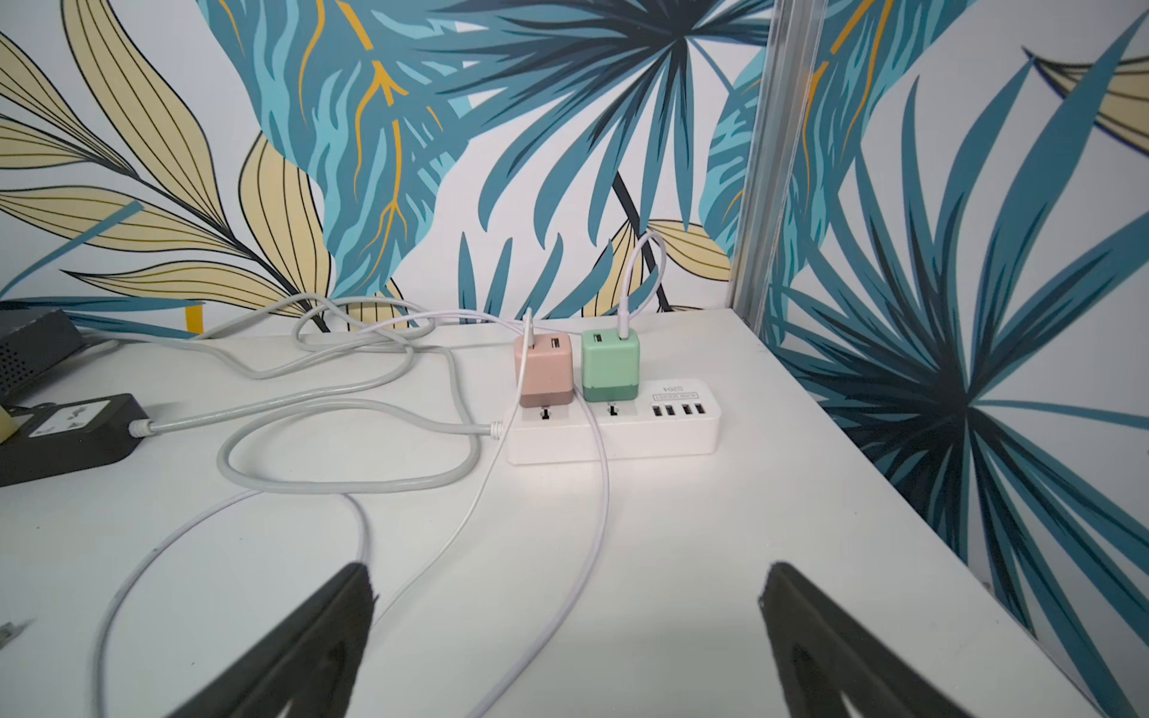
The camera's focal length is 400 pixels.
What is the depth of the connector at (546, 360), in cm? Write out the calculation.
True span ≈ 5.1 cm
Endpoints: (546, 334), (546, 406)
Apparent span = 406 - 334 = 72 px
Distance from the camera = focal length · true span / apparent span = 400 · 5.1 / 72 = 28.3 cm
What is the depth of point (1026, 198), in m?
0.234
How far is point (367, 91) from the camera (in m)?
0.410
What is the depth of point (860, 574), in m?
0.226
